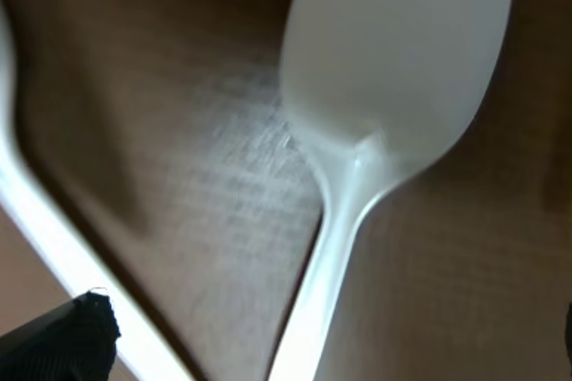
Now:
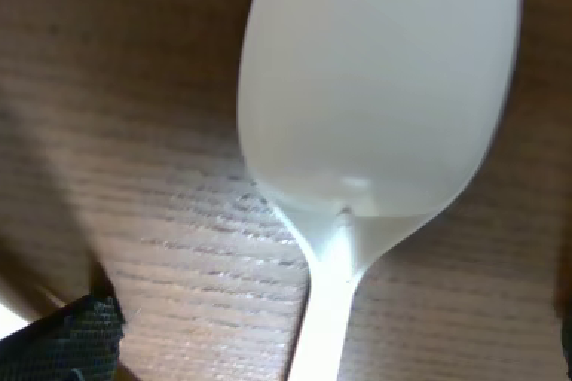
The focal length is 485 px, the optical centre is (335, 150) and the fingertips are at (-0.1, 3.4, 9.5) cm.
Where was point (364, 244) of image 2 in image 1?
[374, 182]
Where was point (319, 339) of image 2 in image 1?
[323, 282]
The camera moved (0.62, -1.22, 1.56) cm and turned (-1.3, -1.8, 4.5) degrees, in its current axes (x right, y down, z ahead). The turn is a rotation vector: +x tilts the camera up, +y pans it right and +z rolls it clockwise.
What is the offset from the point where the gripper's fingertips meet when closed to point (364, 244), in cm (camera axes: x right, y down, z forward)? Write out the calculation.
In image 1: (374, 182)
Lens distortion: small
With the camera's turn undone = (374, 182) rotated by (1.3, 1.8, -4.5) degrees = (391, 167)
Parallax in y = 167 - 244 = -77 px
Pixels from centre = 167 - 150 = 17 px
Depth = (focal length * move down - pixels from centre * move ahead) / parallax = (485 * (-1.22) - 17 * 1.56) / (-77) = (-591.7 - 26.52) / (-77) = -618.22 / (-77) = 8.0 cm
Right of the camera = (x - centre x) * depth / focal length = (364 - 335) * 8.0 / 485 = 0.5 cm
Down from the camera = (y - centre y) * depth / focal length = (244 - 150) * 8.0 / 485 = 1.6 cm
Offset = (right, down, depth) - fingertips = (0.5, 1.6, 8.0) - (-0.1, 3.4, 9.5) = (0.6, -1.8, -1.5) cm
Between the fingers? no
